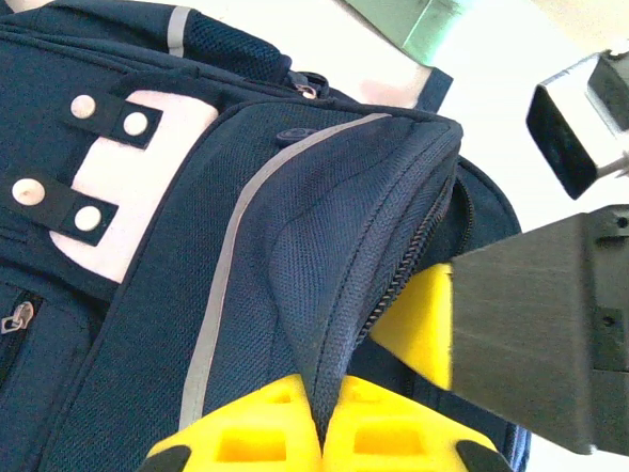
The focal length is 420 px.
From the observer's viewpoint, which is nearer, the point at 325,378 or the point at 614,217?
the point at 325,378

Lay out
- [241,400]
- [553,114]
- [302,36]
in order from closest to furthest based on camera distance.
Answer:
1. [241,400]
2. [553,114]
3. [302,36]

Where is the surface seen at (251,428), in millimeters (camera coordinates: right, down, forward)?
(-11, 33, 71)

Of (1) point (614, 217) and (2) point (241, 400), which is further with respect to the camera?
(1) point (614, 217)

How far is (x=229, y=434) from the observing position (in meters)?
0.069

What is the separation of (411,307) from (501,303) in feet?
0.084

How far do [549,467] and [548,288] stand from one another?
1.122ft

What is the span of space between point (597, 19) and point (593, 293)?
545 mm

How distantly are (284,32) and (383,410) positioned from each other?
1.319ft

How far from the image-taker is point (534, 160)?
0.432 m

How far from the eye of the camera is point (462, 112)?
426 mm

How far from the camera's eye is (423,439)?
6.6 centimetres

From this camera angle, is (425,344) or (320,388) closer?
(320,388)

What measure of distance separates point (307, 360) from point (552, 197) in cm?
42.6

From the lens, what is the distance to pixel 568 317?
0.102 metres

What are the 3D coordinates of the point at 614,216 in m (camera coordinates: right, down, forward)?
(0.076, -0.005, 0.105)

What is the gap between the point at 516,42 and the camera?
1.532 ft

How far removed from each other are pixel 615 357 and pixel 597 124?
8.0cm

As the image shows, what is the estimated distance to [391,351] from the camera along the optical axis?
0.131 metres

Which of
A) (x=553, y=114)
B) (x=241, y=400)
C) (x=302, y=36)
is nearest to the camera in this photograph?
(x=241, y=400)

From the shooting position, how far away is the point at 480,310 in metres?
0.112

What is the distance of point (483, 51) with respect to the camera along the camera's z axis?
45.3 centimetres

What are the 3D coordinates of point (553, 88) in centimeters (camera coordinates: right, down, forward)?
(8.4, -5.2, 14.6)
